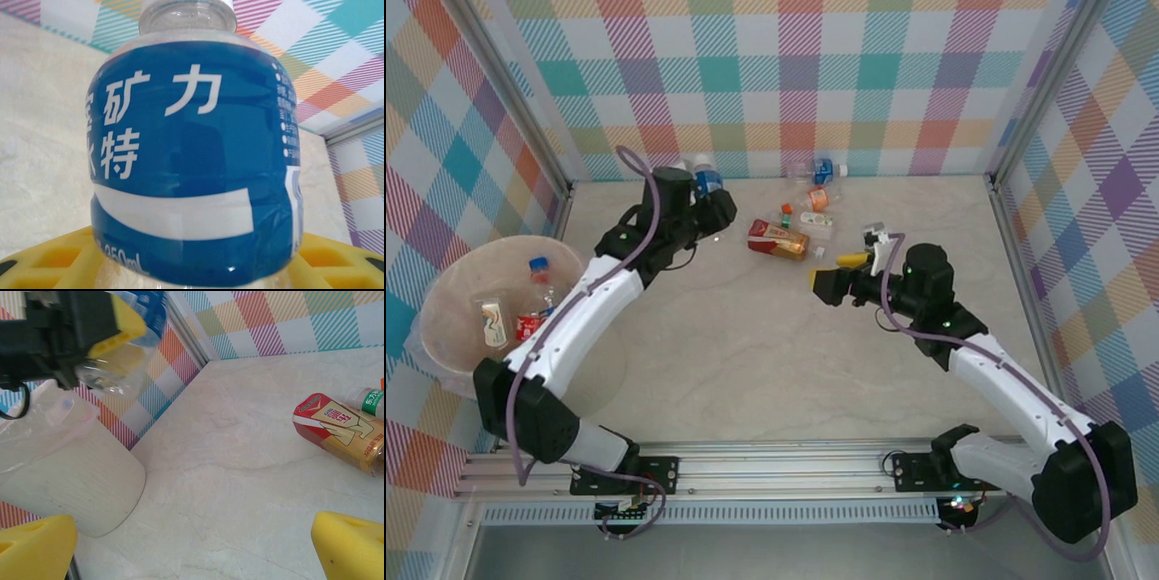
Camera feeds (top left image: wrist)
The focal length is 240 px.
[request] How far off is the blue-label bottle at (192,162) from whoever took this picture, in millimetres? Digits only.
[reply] 56
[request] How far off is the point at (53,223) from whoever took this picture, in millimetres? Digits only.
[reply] 308
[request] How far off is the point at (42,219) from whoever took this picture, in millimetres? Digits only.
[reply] 305
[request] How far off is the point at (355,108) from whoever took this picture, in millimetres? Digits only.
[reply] 661
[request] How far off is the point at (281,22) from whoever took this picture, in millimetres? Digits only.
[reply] 422
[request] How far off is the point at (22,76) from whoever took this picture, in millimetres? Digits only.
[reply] 361
